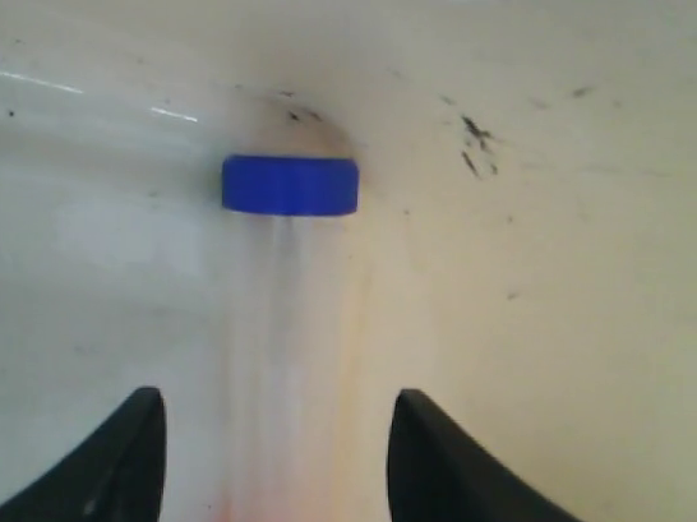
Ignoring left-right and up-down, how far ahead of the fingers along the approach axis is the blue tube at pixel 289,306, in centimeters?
Around 5.9 cm.
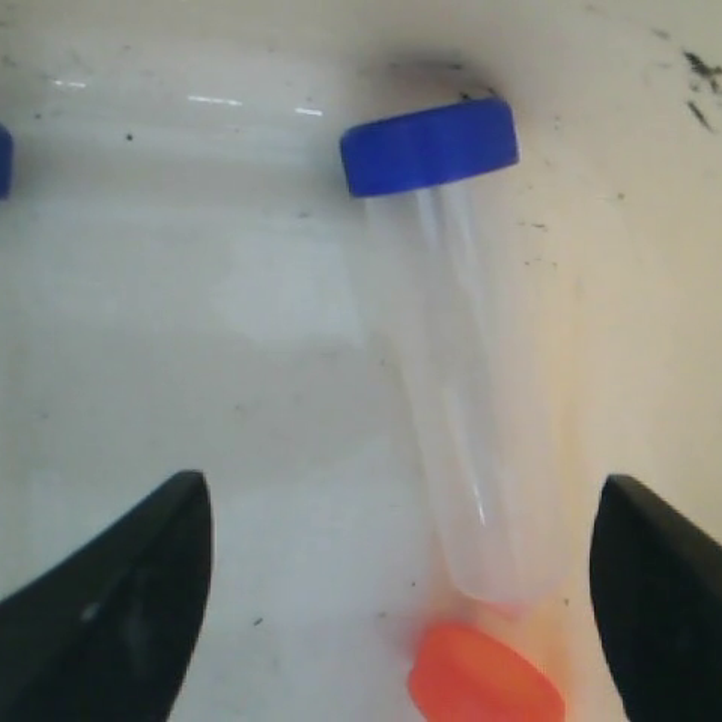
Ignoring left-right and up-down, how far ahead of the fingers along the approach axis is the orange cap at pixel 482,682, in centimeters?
Around 2.1 cm.
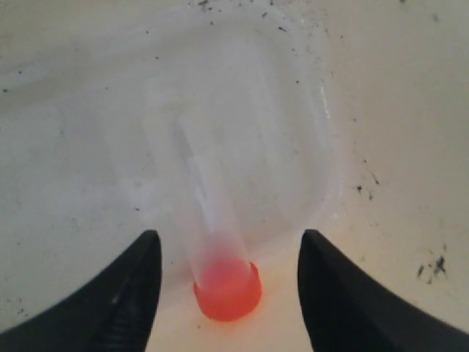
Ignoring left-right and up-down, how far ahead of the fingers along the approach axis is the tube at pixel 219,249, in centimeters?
Around 6.4 cm.
